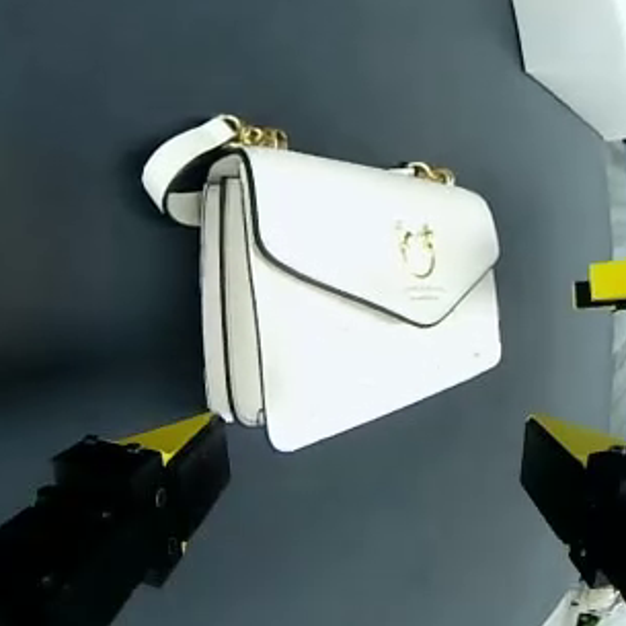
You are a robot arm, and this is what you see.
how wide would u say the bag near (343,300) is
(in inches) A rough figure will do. about 6 in
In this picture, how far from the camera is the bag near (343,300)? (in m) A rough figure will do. about 0.21 m
